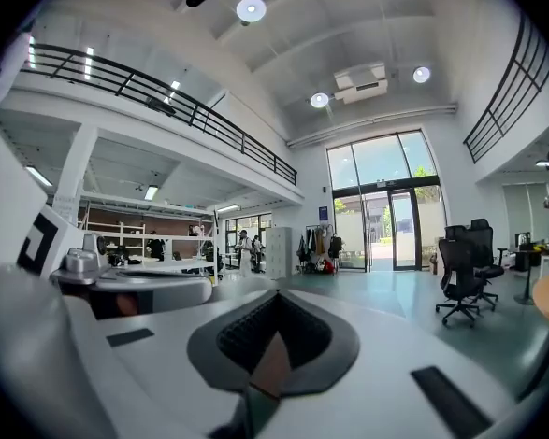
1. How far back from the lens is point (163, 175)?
Seen from the camera, point (163, 175) lies at a depth of 2.79 m.
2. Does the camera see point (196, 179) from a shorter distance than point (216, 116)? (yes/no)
No.
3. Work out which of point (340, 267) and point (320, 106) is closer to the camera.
Of point (340, 267) and point (320, 106), the lower depth value goes to point (320, 106).
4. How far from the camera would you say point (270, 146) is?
Point (270, 146) is at a depth of 4.35 m.
